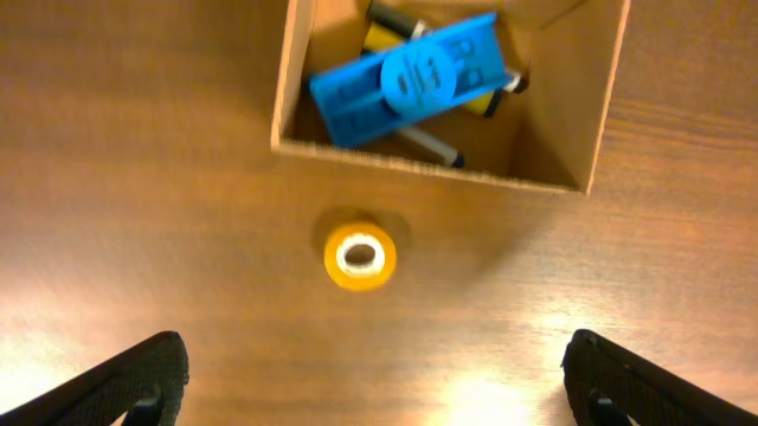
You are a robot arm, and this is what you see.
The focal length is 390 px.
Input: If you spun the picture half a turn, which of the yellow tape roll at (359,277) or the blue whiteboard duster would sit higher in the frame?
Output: the yellow tape roll
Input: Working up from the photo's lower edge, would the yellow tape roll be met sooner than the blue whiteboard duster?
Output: yes
